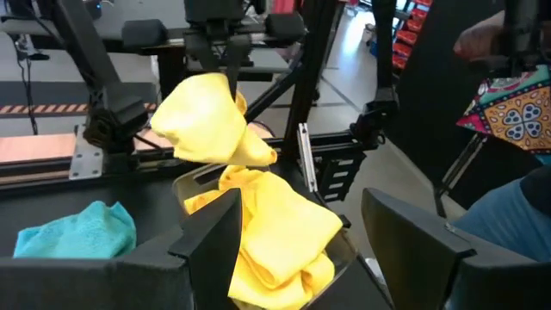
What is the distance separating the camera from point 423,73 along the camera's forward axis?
2085mm

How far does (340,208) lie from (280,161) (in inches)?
46.37

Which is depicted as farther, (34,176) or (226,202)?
(34,176)

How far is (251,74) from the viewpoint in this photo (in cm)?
94.9

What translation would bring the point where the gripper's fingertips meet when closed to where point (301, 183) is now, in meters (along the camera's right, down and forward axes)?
(0.042, 0.038, 0.504)

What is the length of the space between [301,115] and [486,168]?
1.667m

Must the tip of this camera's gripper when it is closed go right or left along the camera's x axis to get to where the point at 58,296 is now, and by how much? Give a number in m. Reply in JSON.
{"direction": "left", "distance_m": 0.038}

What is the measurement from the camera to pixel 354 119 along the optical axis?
272.3cm

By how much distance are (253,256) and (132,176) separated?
13.21 inches

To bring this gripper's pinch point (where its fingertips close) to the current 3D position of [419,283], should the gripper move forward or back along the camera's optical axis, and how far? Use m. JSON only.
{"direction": "back", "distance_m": 0.038}

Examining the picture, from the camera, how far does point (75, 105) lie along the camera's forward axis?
2005mm

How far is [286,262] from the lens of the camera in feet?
1.033

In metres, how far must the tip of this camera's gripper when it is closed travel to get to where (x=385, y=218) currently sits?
0.032

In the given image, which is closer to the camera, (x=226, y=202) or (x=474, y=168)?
(x=226, y=202)

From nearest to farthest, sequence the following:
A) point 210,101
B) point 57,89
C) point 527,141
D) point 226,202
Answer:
point 226,202, point 210,101, point 527,141, point 57,89

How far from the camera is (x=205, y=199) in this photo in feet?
1.145

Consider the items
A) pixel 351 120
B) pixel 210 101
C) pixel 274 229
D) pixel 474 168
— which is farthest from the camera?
pixel 351 120

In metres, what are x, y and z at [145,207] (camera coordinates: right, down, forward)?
(-0.232, 0.088, 0.487)

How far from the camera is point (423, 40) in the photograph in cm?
205.3

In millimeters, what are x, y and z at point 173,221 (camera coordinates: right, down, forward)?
(-179, 110, 477)

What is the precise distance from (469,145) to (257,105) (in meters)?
1.769

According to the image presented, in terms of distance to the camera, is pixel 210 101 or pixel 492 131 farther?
pixel 492 131

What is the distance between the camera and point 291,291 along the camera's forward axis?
11.90 inches

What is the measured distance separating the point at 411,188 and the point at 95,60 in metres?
2.081

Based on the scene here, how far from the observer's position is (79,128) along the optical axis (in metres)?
0.592

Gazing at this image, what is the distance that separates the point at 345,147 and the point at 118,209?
535 mm

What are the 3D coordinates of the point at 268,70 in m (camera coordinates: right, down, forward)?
(-0.033, -0.299, 0.950)
